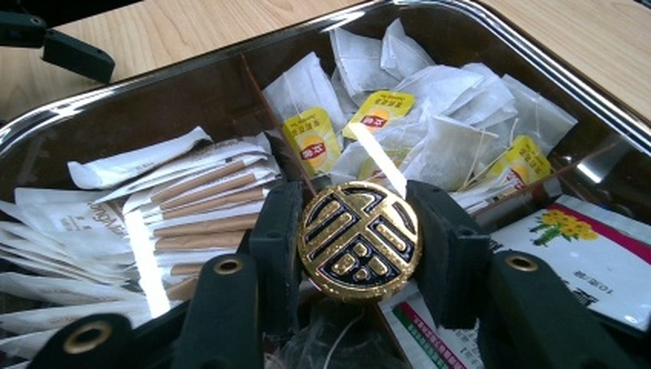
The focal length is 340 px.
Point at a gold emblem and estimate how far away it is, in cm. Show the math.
Location: (360, 251)
Edges: (355, 181), (363, 298)
Span in the image = √((363 - 355)² + (298 - 181)²) = 117 px
Physical span ≈ 2.8 cm
Depth = focal length · physical span / span in the image = 340 · 2.8 / 117 = 8.1 cm
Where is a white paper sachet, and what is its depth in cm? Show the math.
Location: (102, 172)
Edges: (73, 179), (193, 146)
Span in the image = √((193 - 73)² + (179 - 146)²) = 124 px
Physical span ≈ 5.6 cm
Depth = focal length · physical span / span in the image = 340 · 5.6 / 124 = 15.4 cm
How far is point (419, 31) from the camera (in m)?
0.196
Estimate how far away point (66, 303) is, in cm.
11.1
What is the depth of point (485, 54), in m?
0.177
